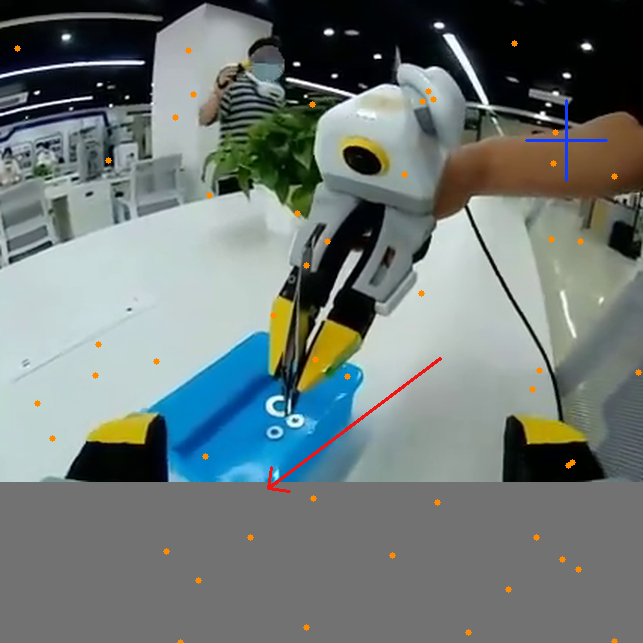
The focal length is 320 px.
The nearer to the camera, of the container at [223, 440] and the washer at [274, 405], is the container.
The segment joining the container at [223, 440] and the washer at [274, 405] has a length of 6.5 cm.
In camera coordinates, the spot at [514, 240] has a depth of 86.4 cm.
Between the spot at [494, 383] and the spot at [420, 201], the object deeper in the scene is the spot at [494, 383].
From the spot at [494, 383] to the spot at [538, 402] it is 6.1 cm.
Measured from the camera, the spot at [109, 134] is 444.1 cm away.
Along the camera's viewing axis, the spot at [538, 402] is 26.1 cm out.
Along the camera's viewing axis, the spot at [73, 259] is 62.5 cm out.
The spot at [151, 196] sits 239.9 cm from the camera.
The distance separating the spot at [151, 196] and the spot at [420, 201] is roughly 270.2 cm.
